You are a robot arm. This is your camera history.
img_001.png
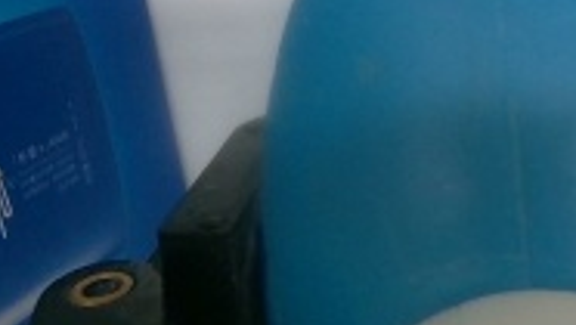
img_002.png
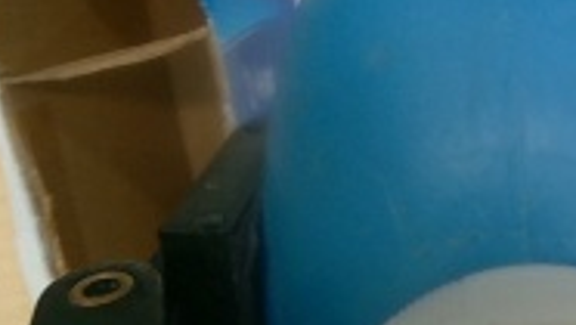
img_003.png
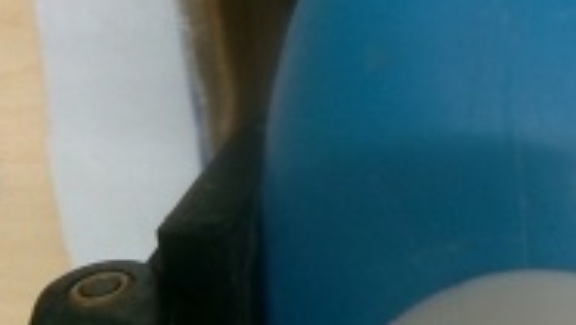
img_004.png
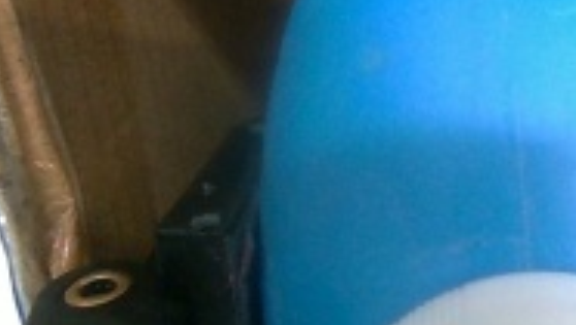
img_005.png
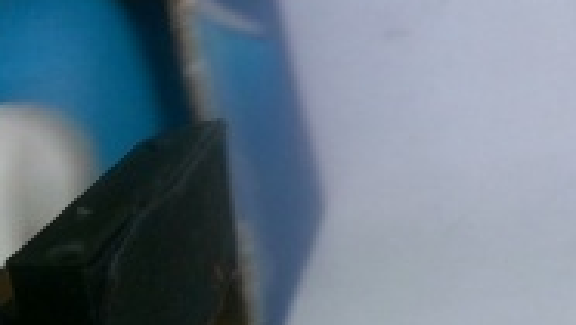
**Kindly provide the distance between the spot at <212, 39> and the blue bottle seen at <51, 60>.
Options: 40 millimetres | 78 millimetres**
40 millimetres

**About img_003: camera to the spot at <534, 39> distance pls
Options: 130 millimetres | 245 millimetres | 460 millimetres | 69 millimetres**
69 millimetres

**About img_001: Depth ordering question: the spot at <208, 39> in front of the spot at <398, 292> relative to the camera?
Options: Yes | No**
No

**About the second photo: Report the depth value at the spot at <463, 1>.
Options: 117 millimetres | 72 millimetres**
72 millimetres

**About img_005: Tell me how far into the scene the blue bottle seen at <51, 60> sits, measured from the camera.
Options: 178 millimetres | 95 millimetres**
178 millimetres

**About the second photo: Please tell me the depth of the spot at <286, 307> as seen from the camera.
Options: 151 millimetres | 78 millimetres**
78 millimetres

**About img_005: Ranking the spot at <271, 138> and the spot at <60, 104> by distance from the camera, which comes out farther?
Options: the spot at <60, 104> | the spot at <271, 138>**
the spot at <271, 138>

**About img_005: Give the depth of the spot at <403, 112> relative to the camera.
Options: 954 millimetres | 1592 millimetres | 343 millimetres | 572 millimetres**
343 millimetres

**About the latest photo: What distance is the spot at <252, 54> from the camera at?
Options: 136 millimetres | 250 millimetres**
250 millimetres

